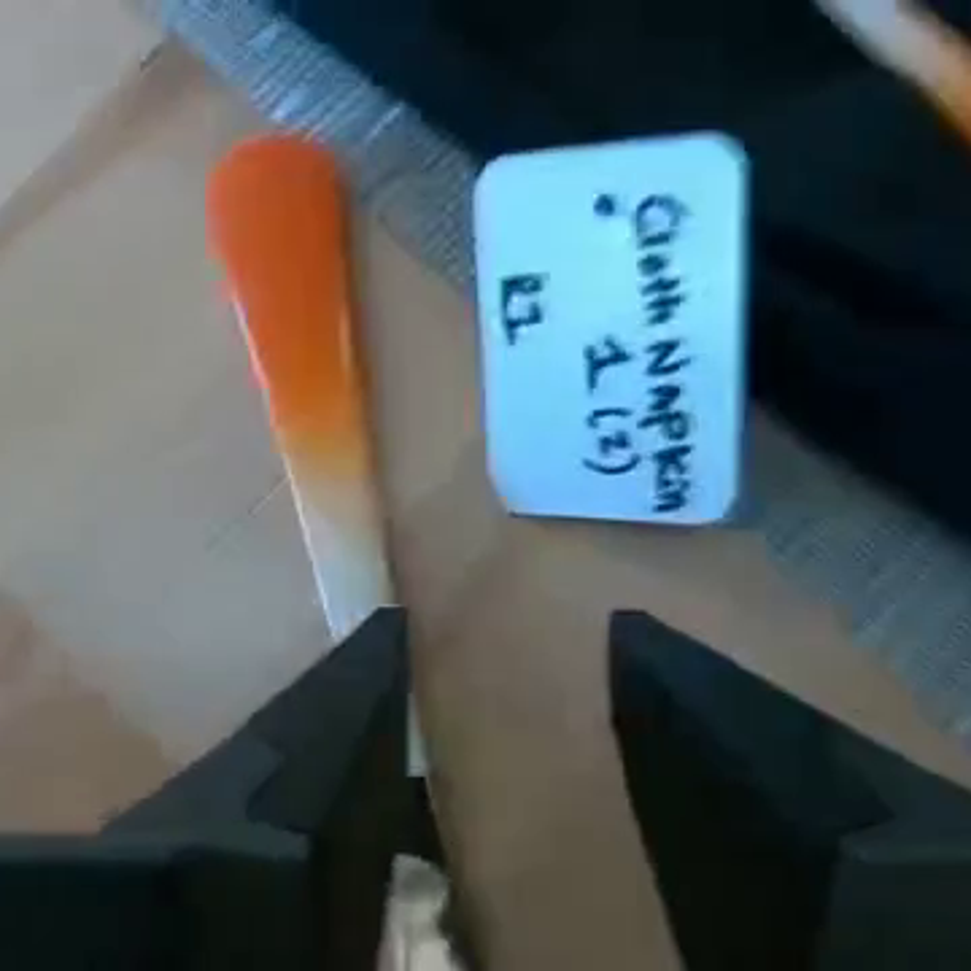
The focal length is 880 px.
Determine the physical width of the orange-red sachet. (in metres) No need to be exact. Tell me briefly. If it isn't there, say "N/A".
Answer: N/A
